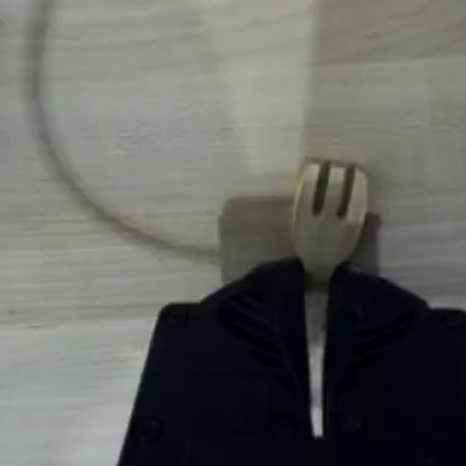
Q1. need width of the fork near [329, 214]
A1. 3 cm

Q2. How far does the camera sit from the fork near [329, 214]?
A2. 20 cm

